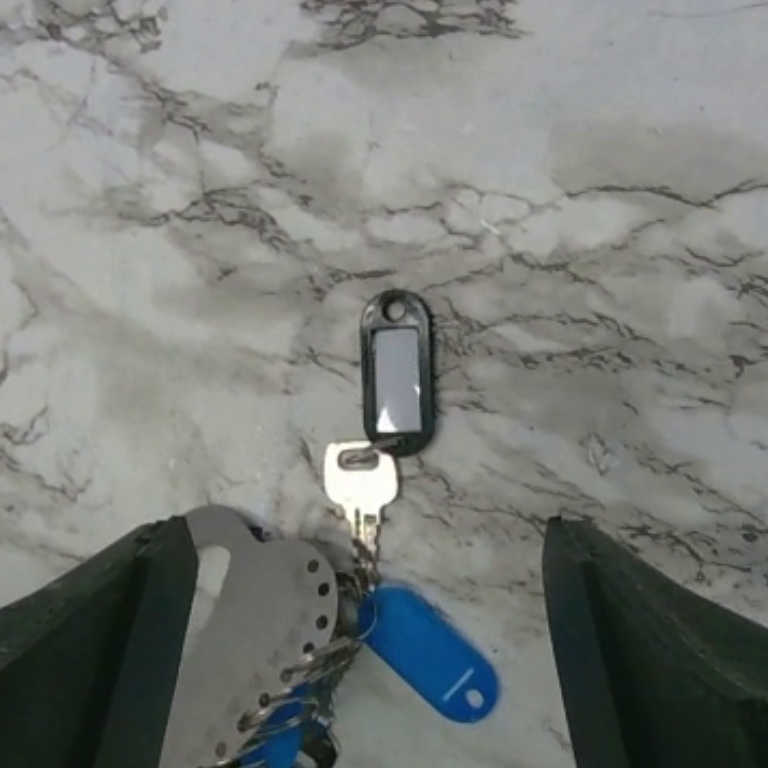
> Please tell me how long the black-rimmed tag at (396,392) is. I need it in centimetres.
4.8 cm.
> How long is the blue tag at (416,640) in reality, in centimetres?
4.9 cm.
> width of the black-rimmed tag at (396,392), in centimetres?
2.1 cm.
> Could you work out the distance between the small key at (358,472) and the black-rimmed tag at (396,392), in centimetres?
2.8 cm.
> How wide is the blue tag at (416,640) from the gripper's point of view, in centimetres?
2.0 cm.
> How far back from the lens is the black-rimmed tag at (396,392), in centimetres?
24.8 cm.
